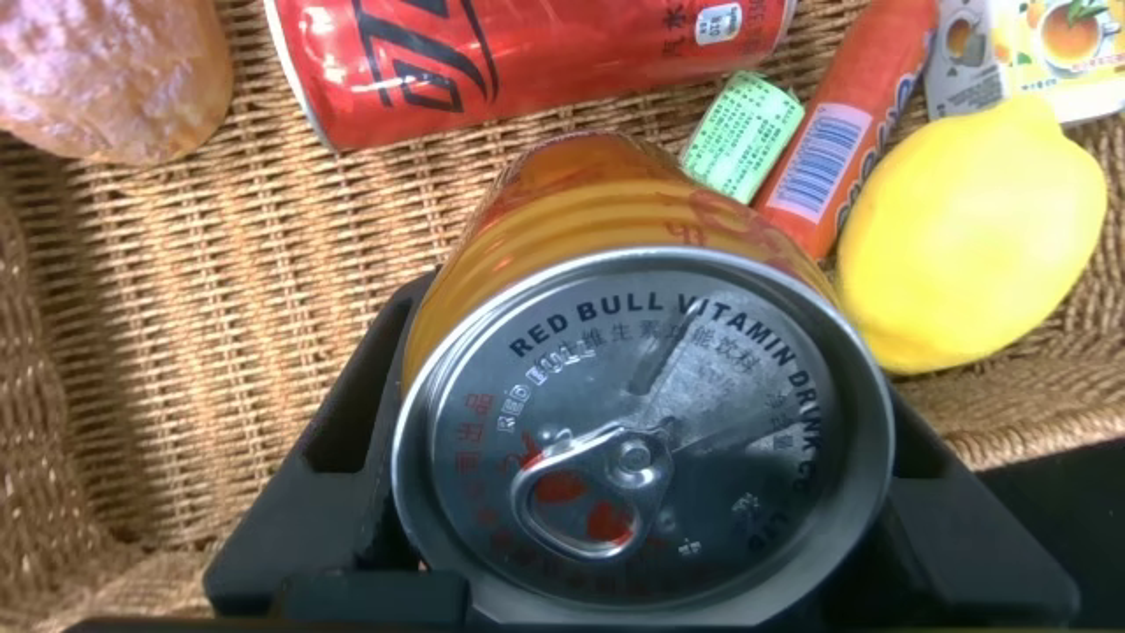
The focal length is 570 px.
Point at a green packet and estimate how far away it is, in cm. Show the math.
Pixel: (751, 120)
Edges: (707, 114), (777, 159)
Apparent size = √((777 − 707)² + (159 − 114)²) = 83 px
Actual size ≈ 2.8 cm
Distance = focal length × actual size / apparent size = 570 × 2.8 / 83 = 19.2 cm
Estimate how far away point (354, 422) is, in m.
0.088
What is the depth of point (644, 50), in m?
0.167
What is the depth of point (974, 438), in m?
0.163
